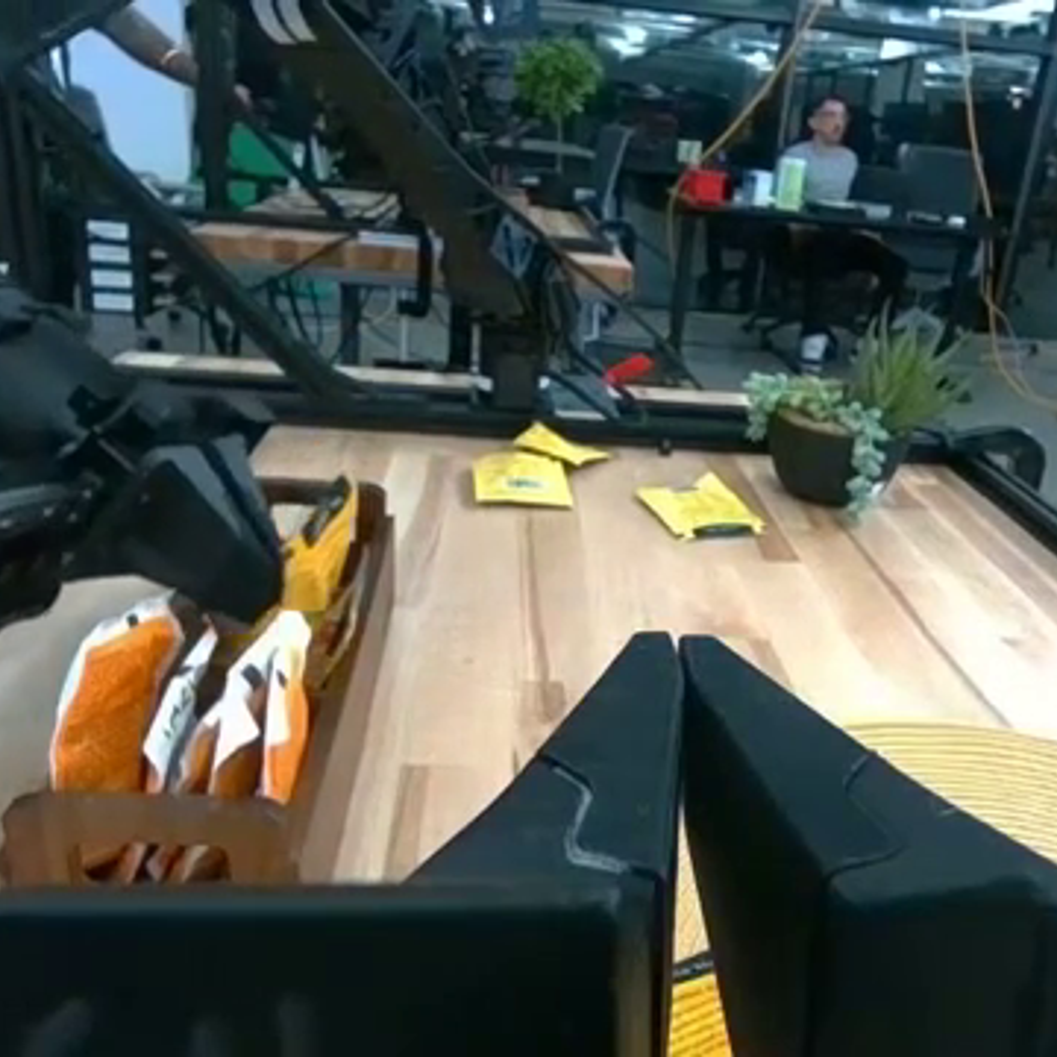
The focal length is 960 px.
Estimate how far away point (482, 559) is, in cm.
55.3
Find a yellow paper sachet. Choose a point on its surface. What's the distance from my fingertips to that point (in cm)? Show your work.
Where the fingertips would meet: at (695, 689), depth: about 10.9 cm
Yellow paper sachet: at (521, 480), depth: about 65.2 cm
Ahead = object depth - fingertip depth = 65.2 - 10.9 = 54.3 cm
Right of the fingertips: about -6.6 cm
Down from the fingertips: about -5.0 cm
Straight-line distance = sqrt(ahead^2 + right^2 + down^2) = sqrt(54.3^2 + (-6.6)^2 + (-5.0)^2) = 54.9 cm
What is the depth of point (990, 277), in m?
4.59
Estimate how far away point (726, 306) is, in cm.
456.0
